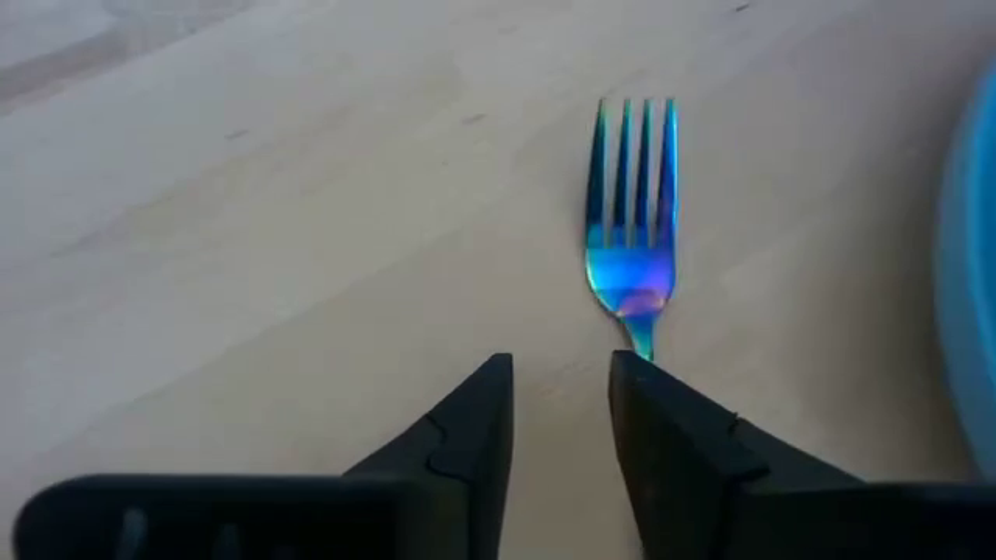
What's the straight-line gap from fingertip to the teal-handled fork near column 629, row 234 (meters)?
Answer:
0.044
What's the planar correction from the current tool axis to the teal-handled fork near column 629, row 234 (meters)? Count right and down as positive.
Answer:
[0.022, -0.023]
